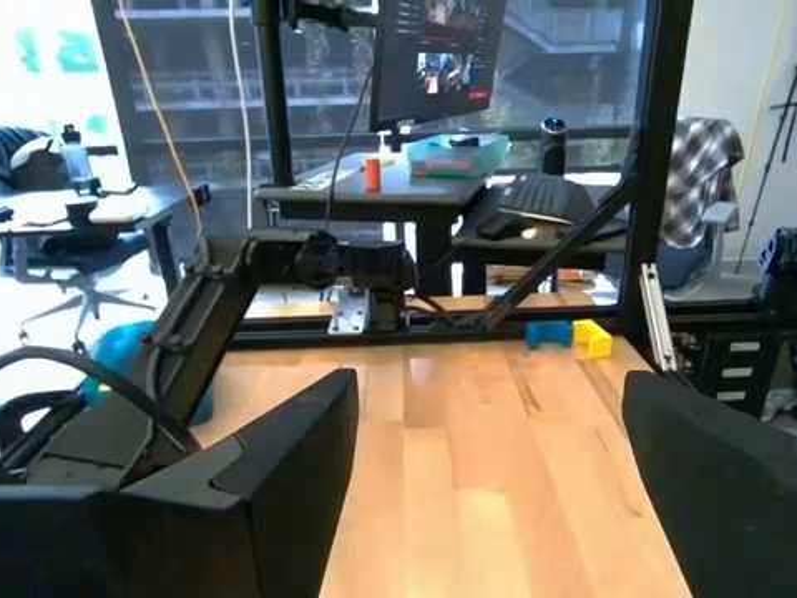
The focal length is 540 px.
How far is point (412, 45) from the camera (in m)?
1.039
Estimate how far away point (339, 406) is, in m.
0.090
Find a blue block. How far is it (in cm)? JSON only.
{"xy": [542, 331], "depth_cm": 77.2}
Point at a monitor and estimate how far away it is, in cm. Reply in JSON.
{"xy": [437, 34], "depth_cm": 112.1}
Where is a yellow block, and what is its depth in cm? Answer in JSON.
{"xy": [588, 334], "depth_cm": 75.7}
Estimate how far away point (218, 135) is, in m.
3.236
